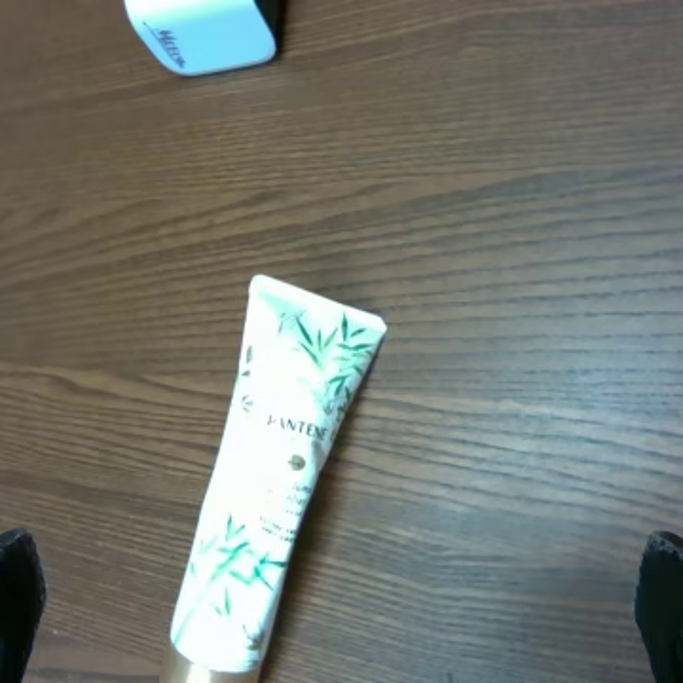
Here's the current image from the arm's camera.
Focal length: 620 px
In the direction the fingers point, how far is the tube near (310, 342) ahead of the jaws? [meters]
That'd be 0.204 meters.
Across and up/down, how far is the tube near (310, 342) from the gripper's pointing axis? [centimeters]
Move the gripper 1.4 centimeters to the left and 5.7 centimeters down.
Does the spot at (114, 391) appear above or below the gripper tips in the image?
The spot at (114, 391) appears above the gripper tips in the image.
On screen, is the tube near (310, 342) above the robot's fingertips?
Yes.
